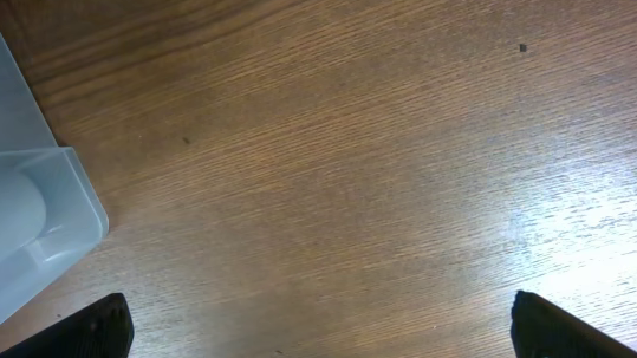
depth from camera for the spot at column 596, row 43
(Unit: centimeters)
~22.7 cm.
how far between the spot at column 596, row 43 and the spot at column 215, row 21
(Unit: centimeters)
~23.3 cm.
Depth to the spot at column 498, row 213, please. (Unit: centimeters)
~25.7 cm.
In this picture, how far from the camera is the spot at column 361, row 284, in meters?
~0.279 m.
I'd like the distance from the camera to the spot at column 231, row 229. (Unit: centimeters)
~27.8 cm.
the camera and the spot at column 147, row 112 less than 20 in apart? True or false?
True.
